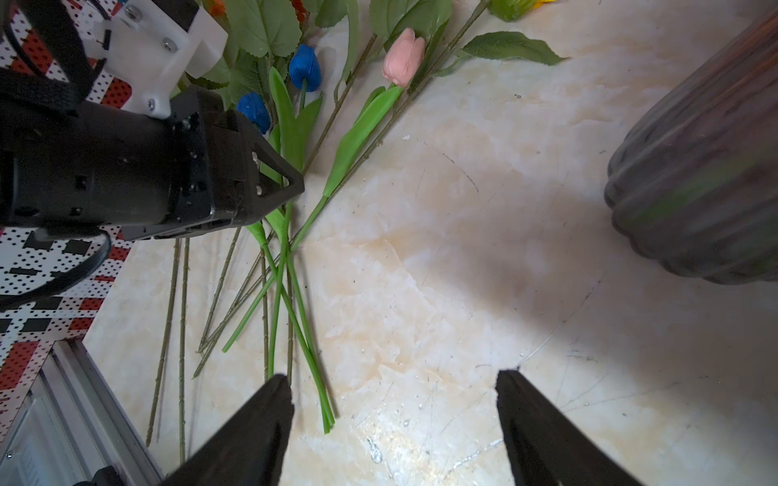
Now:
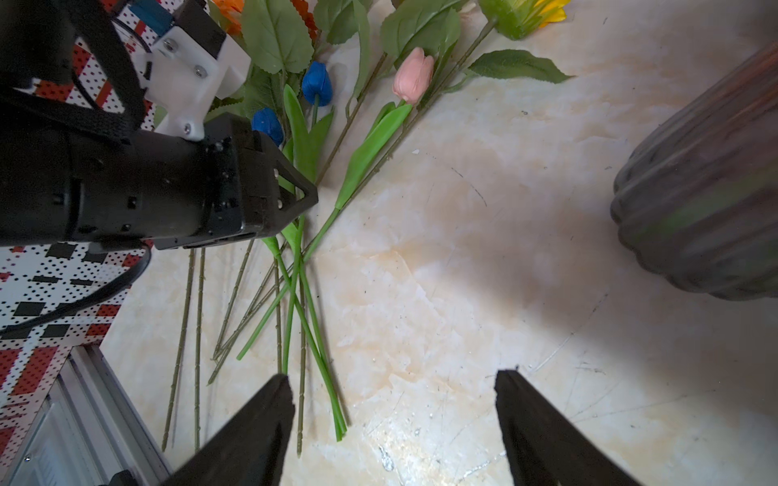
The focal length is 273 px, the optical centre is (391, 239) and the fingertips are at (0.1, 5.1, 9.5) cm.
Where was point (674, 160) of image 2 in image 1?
[668, 138]
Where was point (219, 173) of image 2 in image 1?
[187, 153]
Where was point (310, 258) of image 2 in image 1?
[297, 247]
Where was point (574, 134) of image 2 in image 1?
[568, 118]
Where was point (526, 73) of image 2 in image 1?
[520, 54]
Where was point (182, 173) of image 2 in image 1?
[144, 152]
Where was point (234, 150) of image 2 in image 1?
[202, 127]
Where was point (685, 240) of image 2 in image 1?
[678, 223]
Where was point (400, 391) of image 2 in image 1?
[389, 381]
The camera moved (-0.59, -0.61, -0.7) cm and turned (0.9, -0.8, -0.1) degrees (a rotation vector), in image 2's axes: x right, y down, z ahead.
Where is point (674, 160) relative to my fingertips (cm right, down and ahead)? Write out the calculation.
In image 1: (668, 138)
Lens distortion: small
Without the rotation = (668, 138) rotated by (-0.9, 0.8, 0.1) degrees = (674, 142)
Parallax in y = 142 - 160 = -18 px
Pixels from centre = 142 - 239 = -97 px
Depth = (focal length × move down - pixels from centre × move ahead) / parallax = (273 × (-0.61) - (-97) × (-0.7)) / (-18) = (-166.53 - 67.9) / (-18) = -234.43 / (-18) = 13.0 cm
Right of the camera ≈ 13.5 cm
Down from the camera ≈ -3.5 cm
From the fingertips = (right, down, depth) - fingertips = (13.5, -3.5, 13.0) - (0.1, 5.1, 9.5) = (13.4, -8.6, 3.5) cm
Would closing now pinch that exact spot? no
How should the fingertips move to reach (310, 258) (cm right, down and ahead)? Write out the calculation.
In image 1: (297, 247)
Lens distortion: small
Without the rotation = (297, 247) rotated by (-0.9, 0.8, 0.1) degrees = (301, 251)
Parallax in x = 301 - 310 = -9 px, too small to triangulate
Estimated depth ≈ 28.6 cm
Right of the camera = (x - centre x) × depth / focal length = (310 - 391) × 28.6 / 273 = -8.5 cm
Down from the camera = (y - centre y) × depth / focal length = (258 - 239) × 28.6 / 273 = 2.0 cm
From the fingertips = (right, down, depth) - fingertips = (-8.5, 2.0, 28.6) - (0.1, 5.1, 9.5) = (-8.6, -3.1, 19.1) cm
Would closing now pinch that exact spot? no
